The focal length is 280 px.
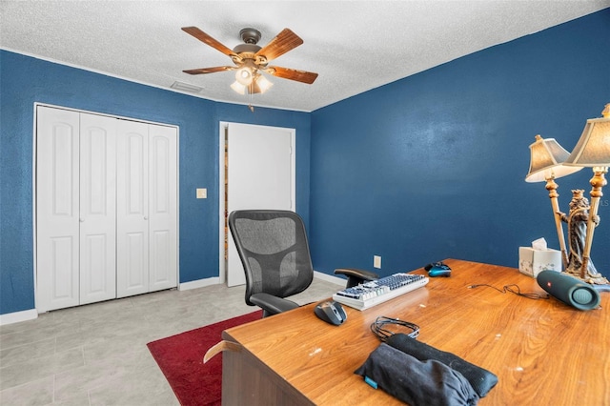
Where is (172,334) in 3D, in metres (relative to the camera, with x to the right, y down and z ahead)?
(-1.13, 1.13, 2.39)

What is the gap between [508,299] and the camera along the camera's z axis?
121 centimetres

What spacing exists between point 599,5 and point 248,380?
299cm

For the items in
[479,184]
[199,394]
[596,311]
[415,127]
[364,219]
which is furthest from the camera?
[364,219]

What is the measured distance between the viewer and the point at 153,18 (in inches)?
79.2

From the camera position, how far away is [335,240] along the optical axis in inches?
153

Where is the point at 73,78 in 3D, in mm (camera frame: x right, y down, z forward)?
(-2318, -1248, 2805)

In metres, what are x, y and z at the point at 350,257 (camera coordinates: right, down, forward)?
(0.59, 0.72, 3.66)

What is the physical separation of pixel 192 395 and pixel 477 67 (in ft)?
10.9

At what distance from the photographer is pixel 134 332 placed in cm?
242

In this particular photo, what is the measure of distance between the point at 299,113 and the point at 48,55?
282 centimetres

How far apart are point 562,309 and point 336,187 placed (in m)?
2.88

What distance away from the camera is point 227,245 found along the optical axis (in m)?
3.79

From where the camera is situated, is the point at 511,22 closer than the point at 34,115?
Yes

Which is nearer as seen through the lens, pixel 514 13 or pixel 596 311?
pixel 596 311

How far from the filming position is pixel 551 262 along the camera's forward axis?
58.9 inches

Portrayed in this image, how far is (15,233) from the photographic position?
102 inches

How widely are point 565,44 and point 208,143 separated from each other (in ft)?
11.9

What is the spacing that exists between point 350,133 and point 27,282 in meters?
3.75

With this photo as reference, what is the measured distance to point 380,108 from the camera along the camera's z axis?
129 inches

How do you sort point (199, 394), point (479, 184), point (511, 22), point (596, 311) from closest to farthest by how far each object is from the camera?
1. point (596, 311)
2. point (199, 394)
3. point (511, 22)
4. point (479, 184)

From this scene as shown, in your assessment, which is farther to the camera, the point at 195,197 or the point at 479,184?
the point at 195,197

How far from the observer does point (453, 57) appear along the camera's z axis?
2592 millimetres
